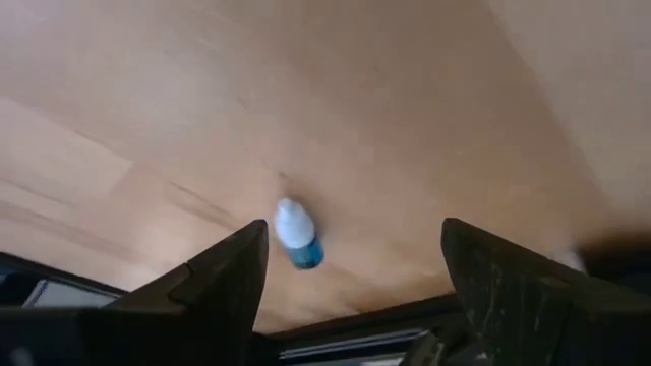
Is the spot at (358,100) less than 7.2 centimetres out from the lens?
No
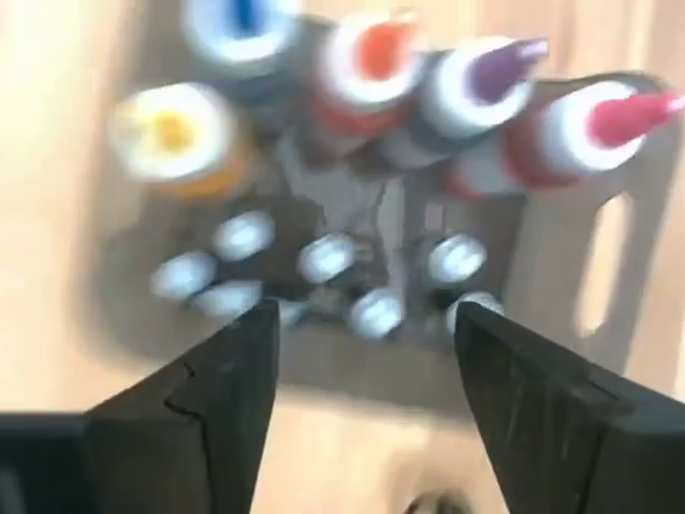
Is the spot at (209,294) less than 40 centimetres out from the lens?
Yes
